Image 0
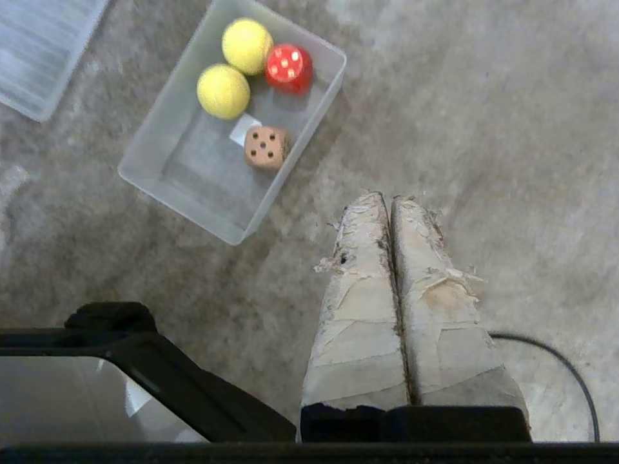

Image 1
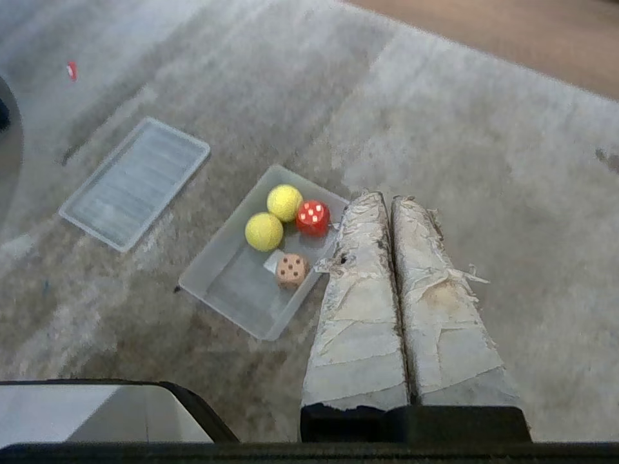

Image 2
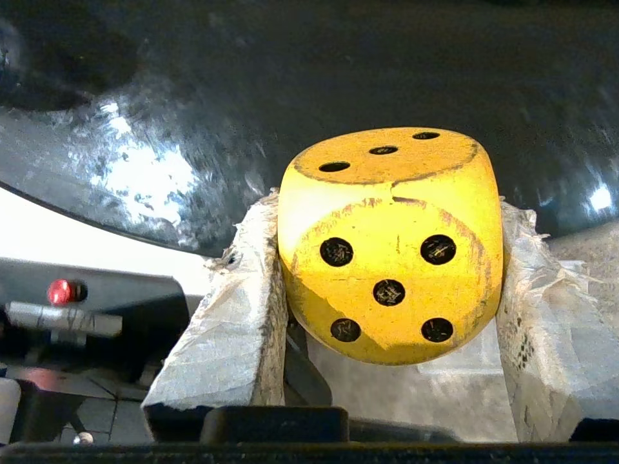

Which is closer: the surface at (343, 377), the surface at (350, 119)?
surface at (350, 119)
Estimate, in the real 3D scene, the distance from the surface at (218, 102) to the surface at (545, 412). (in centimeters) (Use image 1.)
87
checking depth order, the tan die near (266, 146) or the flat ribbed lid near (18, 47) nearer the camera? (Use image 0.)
tan die
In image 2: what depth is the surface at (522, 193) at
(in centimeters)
23
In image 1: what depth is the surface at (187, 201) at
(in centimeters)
85
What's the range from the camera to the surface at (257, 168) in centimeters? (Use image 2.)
26
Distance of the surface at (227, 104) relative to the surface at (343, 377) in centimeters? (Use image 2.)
55
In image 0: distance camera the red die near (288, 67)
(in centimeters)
52
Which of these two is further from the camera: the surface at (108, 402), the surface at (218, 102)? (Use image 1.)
surface at (218, 102)
